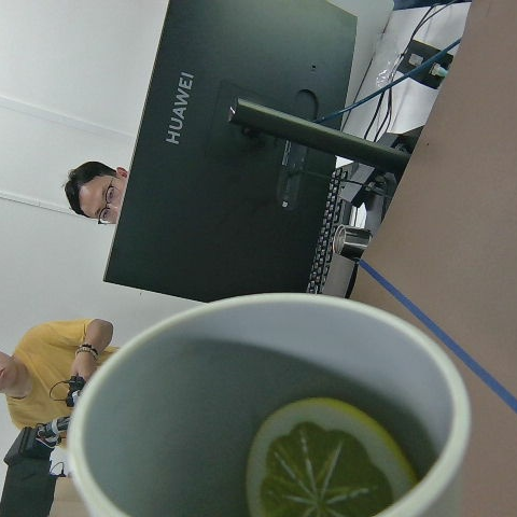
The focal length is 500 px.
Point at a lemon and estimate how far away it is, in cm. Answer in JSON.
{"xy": [331, 463], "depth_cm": 13.6}
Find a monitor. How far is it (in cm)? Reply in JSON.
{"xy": [228, 162], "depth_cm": 75.7}
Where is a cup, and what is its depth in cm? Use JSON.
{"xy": [165, 431], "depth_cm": 14.4}
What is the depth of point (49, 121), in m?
2.311
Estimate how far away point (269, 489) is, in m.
0.141
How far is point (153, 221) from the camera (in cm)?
72.0
